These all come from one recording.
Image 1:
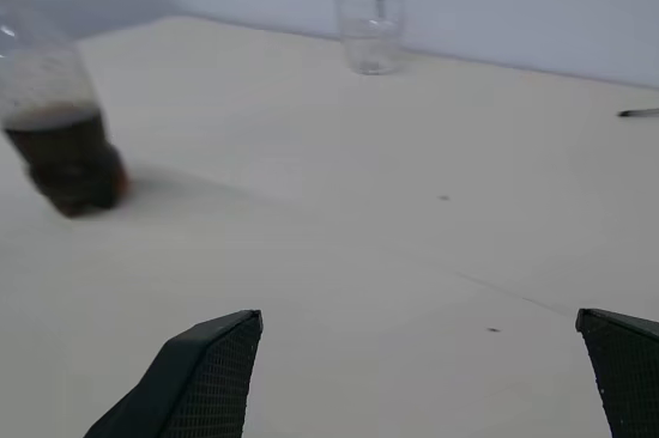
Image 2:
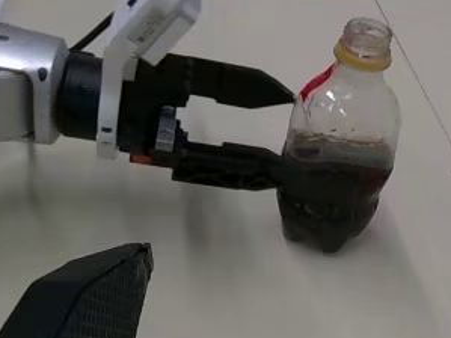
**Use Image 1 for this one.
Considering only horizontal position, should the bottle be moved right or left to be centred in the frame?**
Right.

